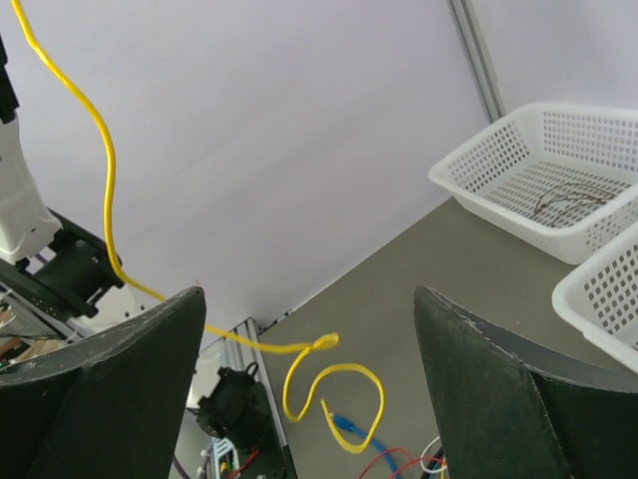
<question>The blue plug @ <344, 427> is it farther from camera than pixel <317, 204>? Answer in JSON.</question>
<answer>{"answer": false}</answer>
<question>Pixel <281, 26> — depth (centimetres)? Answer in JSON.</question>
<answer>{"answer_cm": 69.5}</answer>
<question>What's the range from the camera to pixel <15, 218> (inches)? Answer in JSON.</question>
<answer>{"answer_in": 15.0}</answer>
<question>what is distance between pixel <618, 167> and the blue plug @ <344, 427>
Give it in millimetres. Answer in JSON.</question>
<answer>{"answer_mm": 606}</answer>
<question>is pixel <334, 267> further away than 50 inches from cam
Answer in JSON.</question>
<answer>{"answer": false}</answer>
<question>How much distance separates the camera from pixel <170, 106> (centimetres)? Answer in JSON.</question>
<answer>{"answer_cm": 69.0}</answer>
